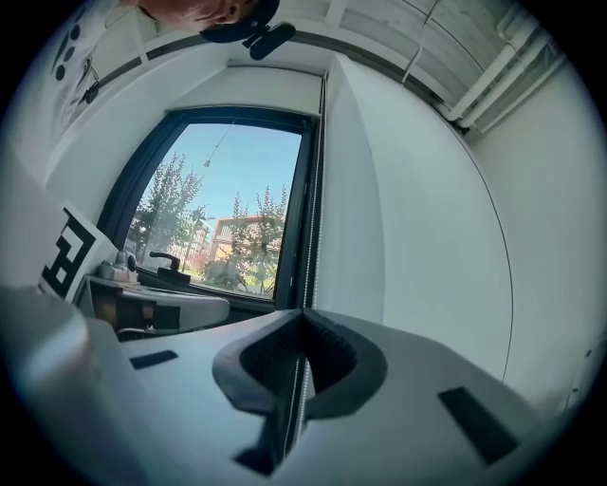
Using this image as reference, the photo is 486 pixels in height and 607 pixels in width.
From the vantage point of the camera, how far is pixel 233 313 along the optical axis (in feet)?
1.004

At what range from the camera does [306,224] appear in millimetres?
363

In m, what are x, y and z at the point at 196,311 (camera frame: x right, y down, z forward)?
(-0.096, 0.063, 0.103)

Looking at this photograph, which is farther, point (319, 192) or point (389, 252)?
point (319, 192)

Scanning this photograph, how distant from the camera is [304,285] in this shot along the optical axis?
1.038 feet

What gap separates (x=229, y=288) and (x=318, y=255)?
0.264 metres

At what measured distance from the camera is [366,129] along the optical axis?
172mm

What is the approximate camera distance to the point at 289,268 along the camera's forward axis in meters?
0.355

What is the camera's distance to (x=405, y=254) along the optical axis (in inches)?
5.30

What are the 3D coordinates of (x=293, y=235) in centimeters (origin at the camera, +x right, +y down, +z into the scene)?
(-2.8, -1.5, 37.8)

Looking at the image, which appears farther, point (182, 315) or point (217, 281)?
point (217, 281)

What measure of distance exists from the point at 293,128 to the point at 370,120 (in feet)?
1.502

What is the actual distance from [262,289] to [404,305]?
13.42 inches

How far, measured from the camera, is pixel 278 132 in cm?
50.6

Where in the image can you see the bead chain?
[312,209]

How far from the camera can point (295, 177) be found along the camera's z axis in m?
0.434

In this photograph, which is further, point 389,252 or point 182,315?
point 389,252

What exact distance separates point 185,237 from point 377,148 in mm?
527
